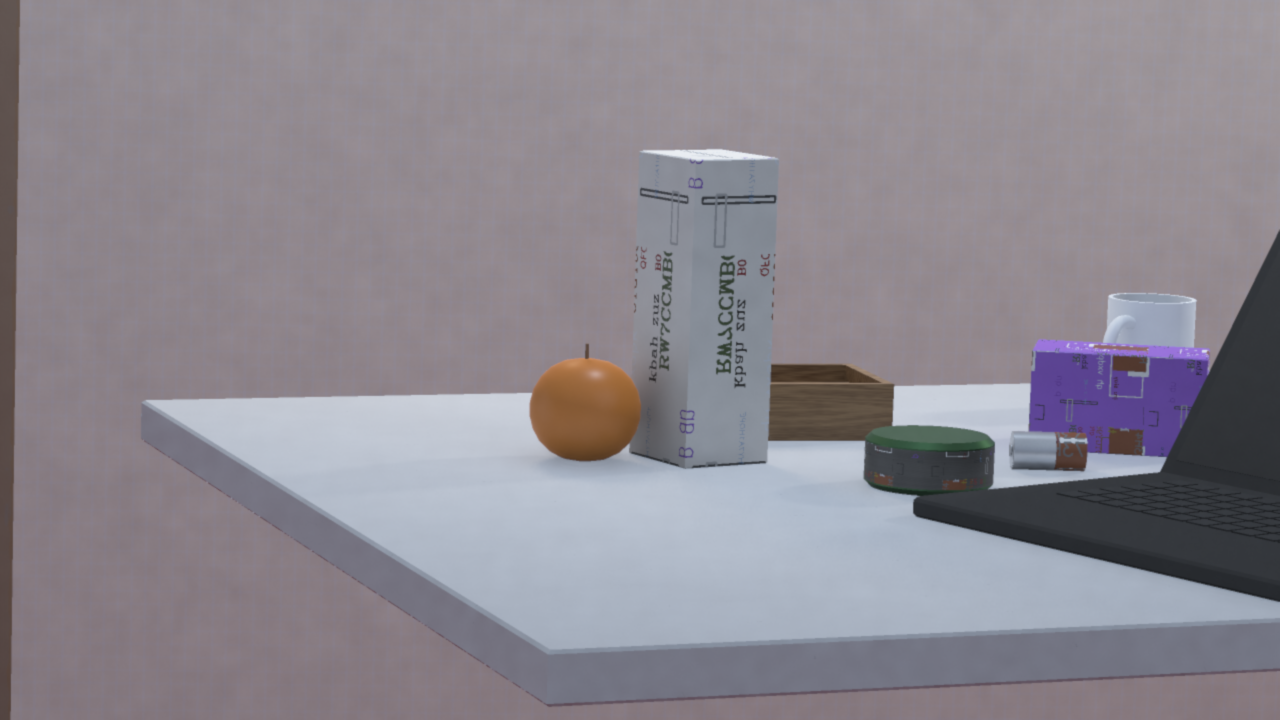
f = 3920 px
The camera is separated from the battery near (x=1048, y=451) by 2.64 meters.
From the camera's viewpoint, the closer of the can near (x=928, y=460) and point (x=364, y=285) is the can near (x=928, y=460).
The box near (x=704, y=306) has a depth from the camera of 2.60 meters.
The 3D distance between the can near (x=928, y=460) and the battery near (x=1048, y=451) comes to 0.15 meters.
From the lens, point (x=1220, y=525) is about 2.38 meters away.
